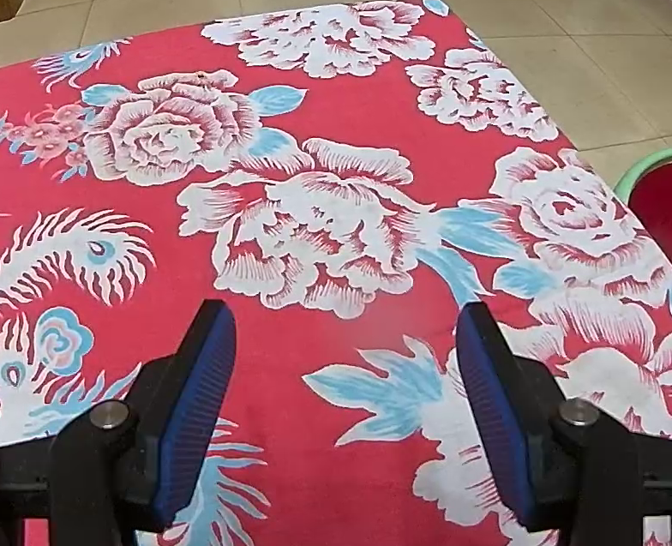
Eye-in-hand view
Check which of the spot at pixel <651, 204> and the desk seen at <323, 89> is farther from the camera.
the spot at pixel <651, 204>

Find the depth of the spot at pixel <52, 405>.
0.214 metres

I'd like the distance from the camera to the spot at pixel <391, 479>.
0.206 metres

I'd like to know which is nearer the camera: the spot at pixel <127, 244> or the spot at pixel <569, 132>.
the spot at pixel <127, 244>

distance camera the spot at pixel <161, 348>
0.235 metres

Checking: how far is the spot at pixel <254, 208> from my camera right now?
0.282 metres

